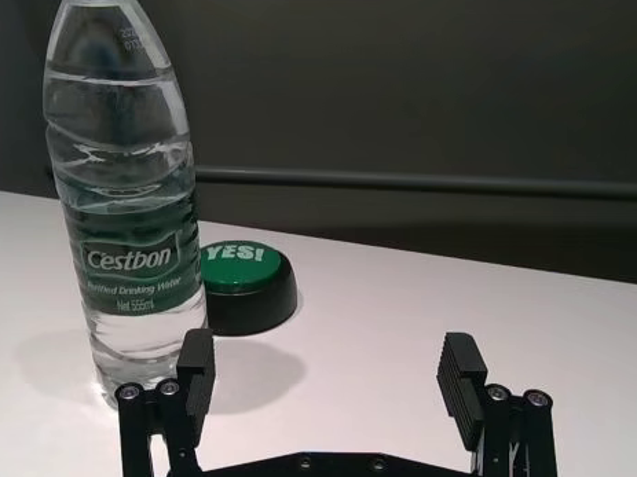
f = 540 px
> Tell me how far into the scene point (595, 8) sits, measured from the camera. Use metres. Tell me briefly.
Point (595, 8) appears at a camera distance of 0.706 metres.
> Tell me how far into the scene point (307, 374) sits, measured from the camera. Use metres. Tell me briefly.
Point (307, 374) appears at a camera distance of 0.322 metres.
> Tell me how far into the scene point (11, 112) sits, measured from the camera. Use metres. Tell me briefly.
Point (11, 112) appears at a camera distance of 0.670 metres.
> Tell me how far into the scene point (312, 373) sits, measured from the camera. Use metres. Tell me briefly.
Point (312, 373) appears at a camera distance of 0.323 metres.
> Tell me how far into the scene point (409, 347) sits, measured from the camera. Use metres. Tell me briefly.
Point (409, 347) appears at a camera distance of 0.348 metres.
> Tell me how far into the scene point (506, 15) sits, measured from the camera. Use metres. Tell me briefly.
Point (506, 15) appears at a camera distance of 0.724 metres.
